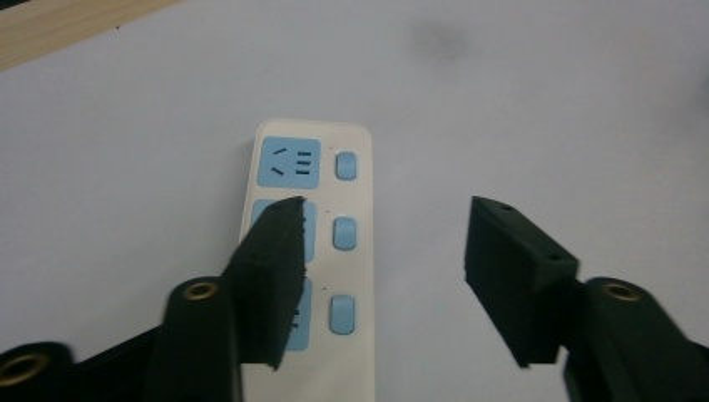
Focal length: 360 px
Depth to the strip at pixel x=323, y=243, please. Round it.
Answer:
The depth of the strip at pixel x=323, y=243 is 19 cm.
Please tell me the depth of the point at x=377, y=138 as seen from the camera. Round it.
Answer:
Relative to the camera, the point at x=377, y=138 sits at a depth of 26 cm.
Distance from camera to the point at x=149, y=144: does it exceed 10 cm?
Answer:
yes
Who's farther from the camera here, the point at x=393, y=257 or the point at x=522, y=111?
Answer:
Ranking the point at x=393, y=257 and the point at x=522, y=111 by depth, the farther comes out as the point at x=522, y=111.
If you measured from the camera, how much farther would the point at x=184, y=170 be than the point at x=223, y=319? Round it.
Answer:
Behind the point at x=223, y=319, at a greater camera distance, sits the point at x=184, y=170, by 17 cm.
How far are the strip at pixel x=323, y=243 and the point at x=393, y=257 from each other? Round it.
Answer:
The vector from the strip at pixel x=323, y=243 to the point at x=393, y=257 has a length of 5 cm.
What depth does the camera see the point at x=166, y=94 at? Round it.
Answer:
The camera sees the point at x=166, y=94 at a depth of 26 cm.
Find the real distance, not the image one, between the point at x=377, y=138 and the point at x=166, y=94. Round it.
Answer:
Going straight from the point at x=377, y=138 to the point at x=166, y=94 covers 16 cm.
